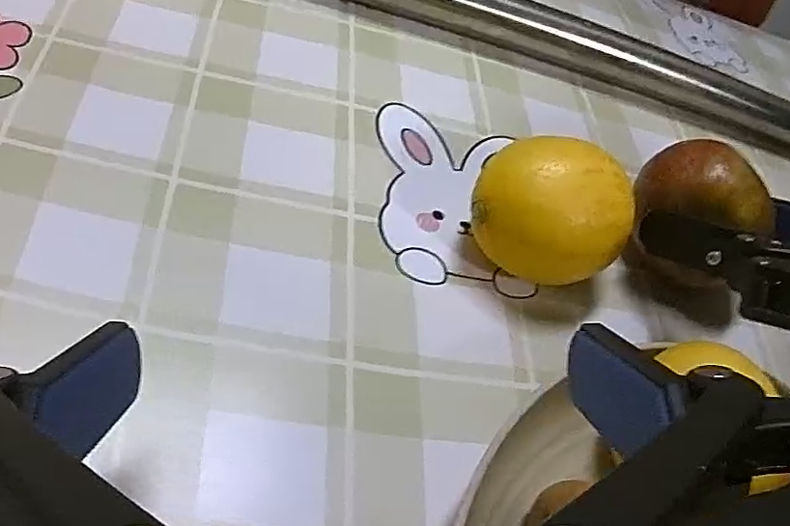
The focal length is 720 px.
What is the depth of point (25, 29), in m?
0.28
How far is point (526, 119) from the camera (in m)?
0.35
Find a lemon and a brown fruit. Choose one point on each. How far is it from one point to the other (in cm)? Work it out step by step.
Lemon: at (549, 200), depth ≈ 23.9 cm
Brown fruit: at (699, 178), depth ≈ 26.6 cm
Difference in the image plane ≈ 7.3 cm
Depth difference = 26.6 - 23.9 = 2.7 cm
Distance = sqrt(difference in the image plane^2 + depth difference^2) = sqrt(7.3^2 + 2.7^2) = 7.8 cm
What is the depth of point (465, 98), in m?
0.34
